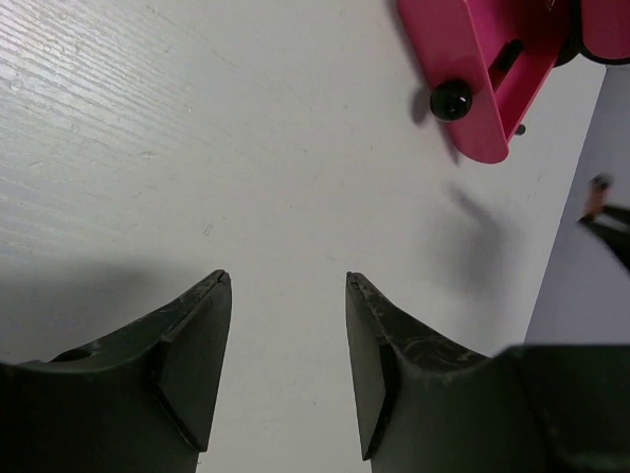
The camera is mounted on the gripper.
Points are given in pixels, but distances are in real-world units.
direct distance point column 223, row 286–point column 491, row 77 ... 33.9 centimetres.
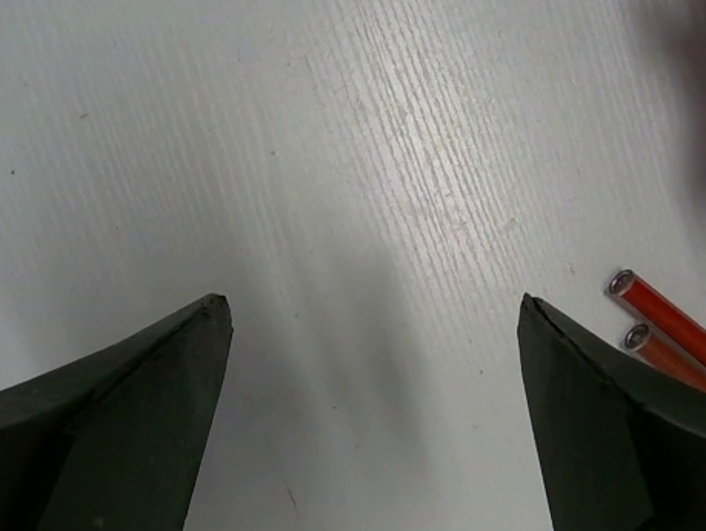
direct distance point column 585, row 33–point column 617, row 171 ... 5.9 centimetres.
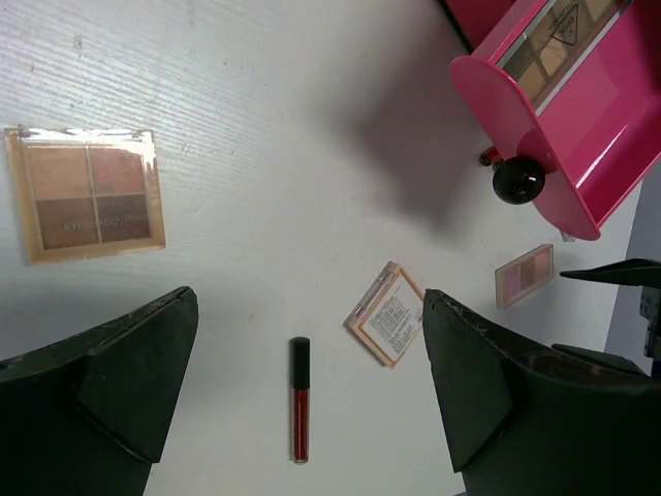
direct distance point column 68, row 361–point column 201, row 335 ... 19.4 centimetres.
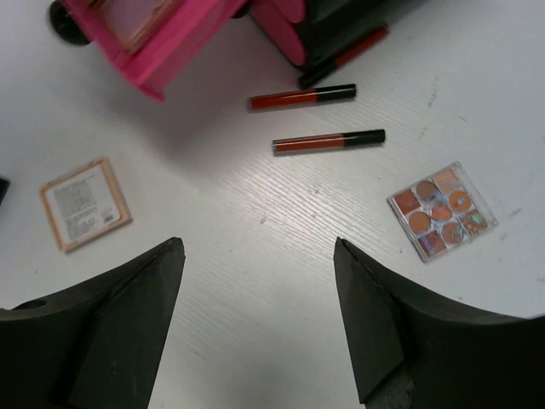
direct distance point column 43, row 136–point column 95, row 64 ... 9.3 centimetres.
